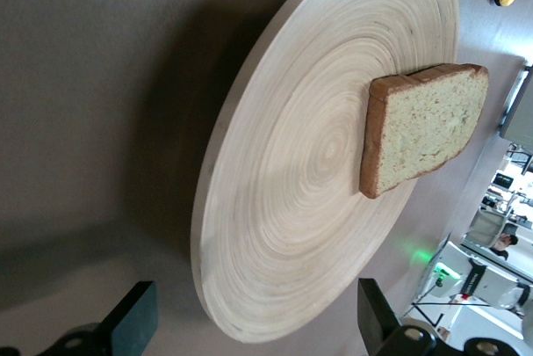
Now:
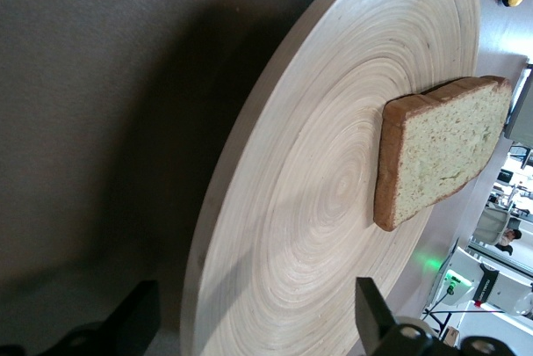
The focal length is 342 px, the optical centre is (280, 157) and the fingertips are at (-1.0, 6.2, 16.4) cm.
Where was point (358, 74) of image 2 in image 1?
[346, 49]
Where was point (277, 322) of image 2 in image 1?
[269, 262]
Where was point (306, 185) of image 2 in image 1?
[296, 143]
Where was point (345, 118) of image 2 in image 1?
[334, 87]
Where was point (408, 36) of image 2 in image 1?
[392, 21]
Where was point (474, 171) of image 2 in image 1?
[453, 152]
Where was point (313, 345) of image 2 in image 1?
[298, 290]
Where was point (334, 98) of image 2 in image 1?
[324, 68]
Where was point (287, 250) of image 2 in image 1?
[279, 200]
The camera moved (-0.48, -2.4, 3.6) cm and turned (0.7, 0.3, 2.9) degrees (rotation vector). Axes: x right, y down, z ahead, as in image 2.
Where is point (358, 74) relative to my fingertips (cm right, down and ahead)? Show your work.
In image 1: (346, 49)
Lens distortion: small
With the camera's turn undone = (346, 49) rotated by (-0.7, -0.3, -2.9) degrees = (338, 51)
Parallax in y = 51 - 74 = -23 px
Pixels from centre = 51 - 157 = -106 px
Depth = (focal length * move down - pixels from centre * move ahead) / parallax = (342 * (-2.4) - (-106) * 3.6) / (-23) = (-820.8 - (-381.6)) / (-23) = -439.2 / (-23) = 19.1 cm
Right of the camera = (x - centre x) * depth / focal length = (358 - 280) * 19.1 / 342 = 4.4 cm
Down from the camera = (y - centre y) * depth / focal length = (74 - 157) * 19.1 / 342 = -4.6 cm
From the fingertips = (right, down, depth) - fingertips = (4.4, -4.6, 19.1) - (-1.0, 6.2, 16.4) = (5.4, -10.8, 2.7) cm
Is that point where the fingertips would close? no
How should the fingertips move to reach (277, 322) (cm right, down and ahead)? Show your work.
In image 1: (269, 262)
Lens distortion: small
With the camera's turn undone = (269, 262) rotated by (-0.7, -0.3, -2.9) degrees = (273, 267)
Parallax in y = 267 - 322 = -55 px
Pixels from centre = 267 - 157 = 110 px
Depth = (focal length * move down - pixels from centre * move ahead) / parallax = (342 * (-2.4) - 110 * 3.6) / (-55) = (-820.8 - 396) / (-55) = -1216.8 / (-55) = 22.1 cm
Right of the camera = (x - centre x) * depth / focal length = (277 - 280) * 22.1 / 342 = -0.2 cm
Down from the camera = (y - centre y) * depth / focal length = (322 - 157) * 22.1 / 342 = 10.7 cm
From the fingertips = (right, down, depth) - fingertips = (-0.2, 10.7, 22.1) - (-1.0, 6.2, 16.4) = (0.8, 4.5, 5.7) cm
Is that point where the fingertips would close? no
